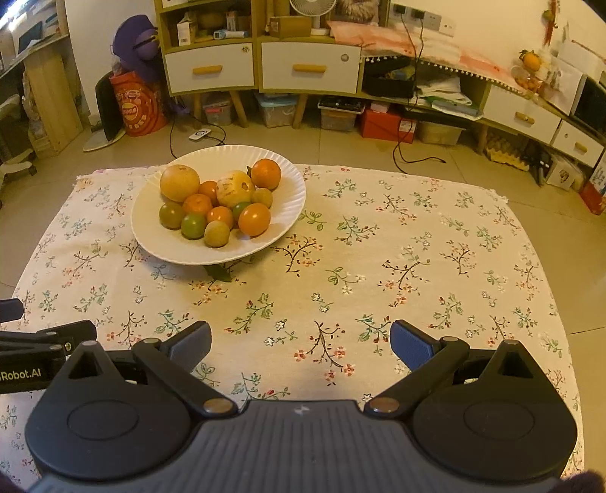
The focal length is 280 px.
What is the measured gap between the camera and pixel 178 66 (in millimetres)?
854

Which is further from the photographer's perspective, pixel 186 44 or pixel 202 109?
pixel 202 109

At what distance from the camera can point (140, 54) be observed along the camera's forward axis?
813 mm

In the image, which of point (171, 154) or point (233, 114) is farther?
point (233, 114)

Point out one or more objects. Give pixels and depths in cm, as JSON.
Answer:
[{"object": "large yellow-orange fruit", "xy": [179, 183], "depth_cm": 30.8}, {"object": "white plate", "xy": [288, 190], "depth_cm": 33.4}, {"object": "floral tablecloth", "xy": [417, 258], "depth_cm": 30.9}, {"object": "pale speckled fruit", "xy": [235, 189], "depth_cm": 31.2}, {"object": "green leaf", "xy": [219, 272], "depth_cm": 29.9}]

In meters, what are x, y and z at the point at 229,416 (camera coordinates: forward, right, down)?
(0.054, -0.016, 0.035)

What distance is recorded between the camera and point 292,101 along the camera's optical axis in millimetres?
1034

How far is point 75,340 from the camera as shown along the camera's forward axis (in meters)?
0.131

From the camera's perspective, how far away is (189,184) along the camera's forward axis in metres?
0.314

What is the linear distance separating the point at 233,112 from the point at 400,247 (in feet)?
3.611

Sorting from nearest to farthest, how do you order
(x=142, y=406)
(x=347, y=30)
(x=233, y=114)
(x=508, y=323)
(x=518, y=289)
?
(x=142, y=406), (x=508, y=323), (x=518, y=289), (x=347, y=30), (x=233, y=114)

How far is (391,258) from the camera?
1.008ft

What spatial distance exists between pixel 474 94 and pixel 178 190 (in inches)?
47.33

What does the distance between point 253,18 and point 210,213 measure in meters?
0.908

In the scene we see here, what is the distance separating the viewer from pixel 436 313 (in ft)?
0.869

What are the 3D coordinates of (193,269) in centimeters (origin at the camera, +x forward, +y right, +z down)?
(29.9, -12.0, 1.3)

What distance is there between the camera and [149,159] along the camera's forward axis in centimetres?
100.4

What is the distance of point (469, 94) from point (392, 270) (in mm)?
1113
